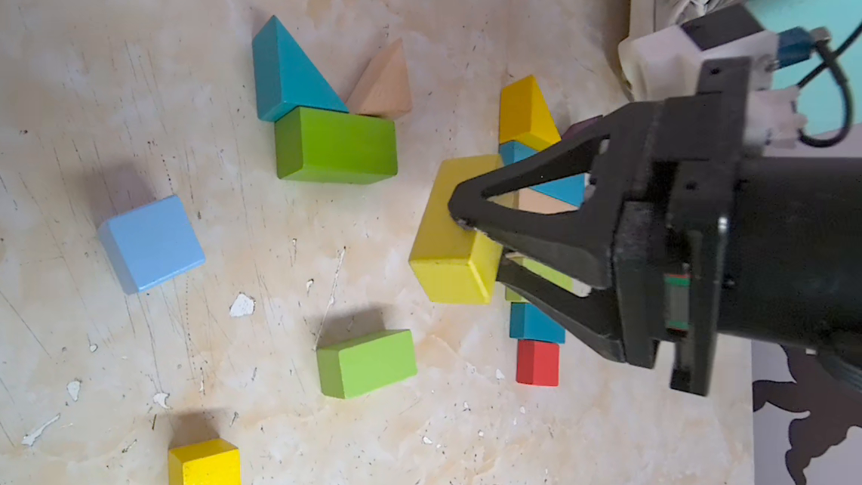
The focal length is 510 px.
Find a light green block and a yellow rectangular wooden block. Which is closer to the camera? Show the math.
Light green block: at (364, 363), depth ≈ 26.9 cm
Yellow rectangular wooden block: at (202, 464), depth ≈ 21.8 cm
Compare the depths: 21.8 < 26.9
Closer: yellow rectangular wooden block
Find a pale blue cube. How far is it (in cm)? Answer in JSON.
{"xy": [147, 238], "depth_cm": 20.6}
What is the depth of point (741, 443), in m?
0.599
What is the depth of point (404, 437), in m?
0.312
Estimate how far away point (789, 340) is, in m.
0.154
